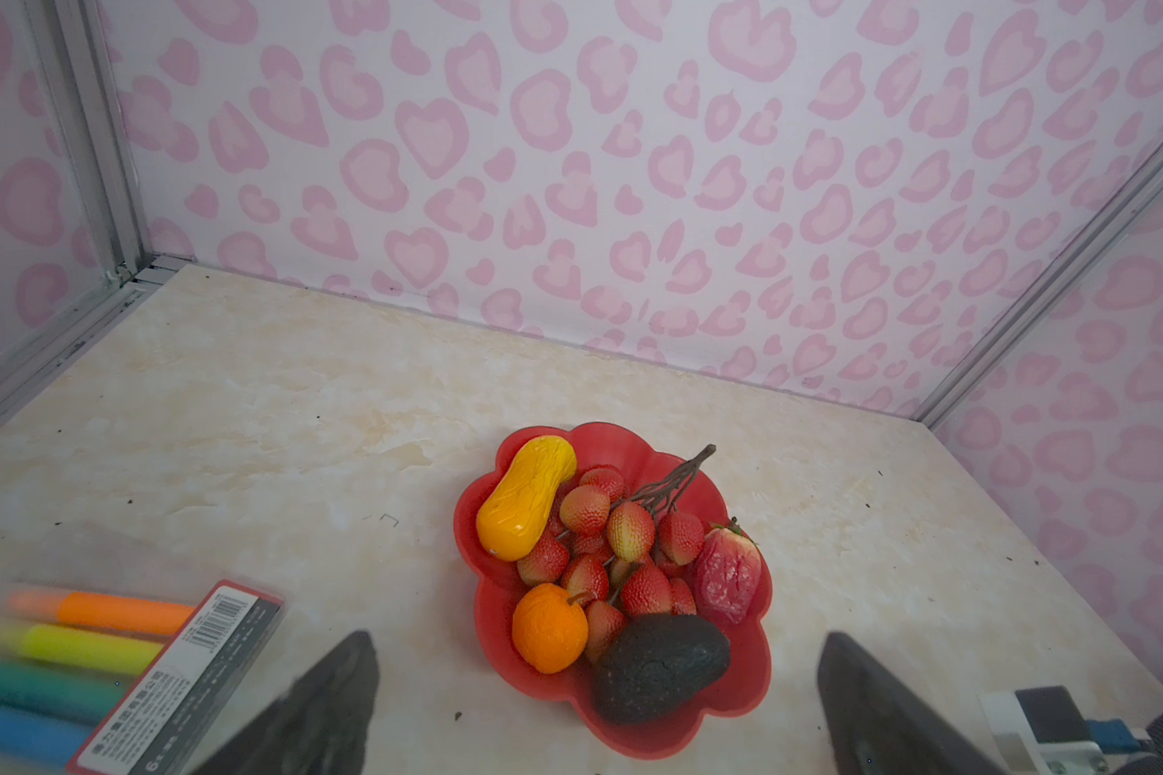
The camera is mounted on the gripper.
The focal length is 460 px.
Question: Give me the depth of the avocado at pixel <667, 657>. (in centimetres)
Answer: ~28.3 centimetres

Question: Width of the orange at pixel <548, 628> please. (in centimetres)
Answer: ~4.8 centimetres

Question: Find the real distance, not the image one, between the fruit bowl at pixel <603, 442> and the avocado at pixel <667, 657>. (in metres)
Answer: ~0.198 metres

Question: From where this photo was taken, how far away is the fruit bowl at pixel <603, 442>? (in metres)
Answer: ~0.446 metres

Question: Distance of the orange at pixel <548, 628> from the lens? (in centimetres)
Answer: ~29.0 centimetres

